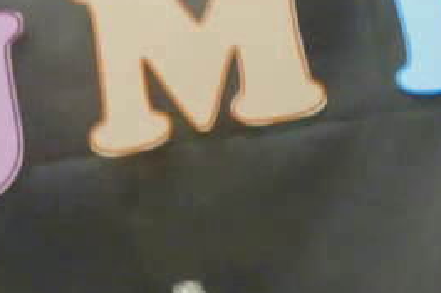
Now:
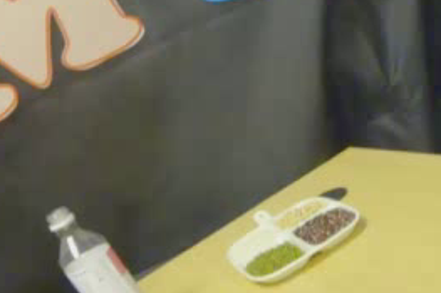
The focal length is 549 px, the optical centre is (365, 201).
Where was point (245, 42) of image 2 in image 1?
[429, 147]
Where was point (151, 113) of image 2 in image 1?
[310, 192]
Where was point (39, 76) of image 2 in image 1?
[201, 116]
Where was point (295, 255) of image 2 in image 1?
out of view
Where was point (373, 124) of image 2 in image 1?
out of view
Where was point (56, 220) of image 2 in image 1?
out of view
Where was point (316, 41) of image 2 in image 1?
out of view
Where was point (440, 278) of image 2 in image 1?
out of view
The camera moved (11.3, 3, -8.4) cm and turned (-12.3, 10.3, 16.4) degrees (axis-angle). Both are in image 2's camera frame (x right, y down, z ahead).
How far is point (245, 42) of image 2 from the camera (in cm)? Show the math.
In image 1: (429, 147)
Lens distortion: too large to triangulate
Depth ~ 100.7 cm
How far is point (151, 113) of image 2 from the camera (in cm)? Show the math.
In image 1: (310, 192)
Lens distortion: too large to triangulate
Depth ~ 93.4 cm
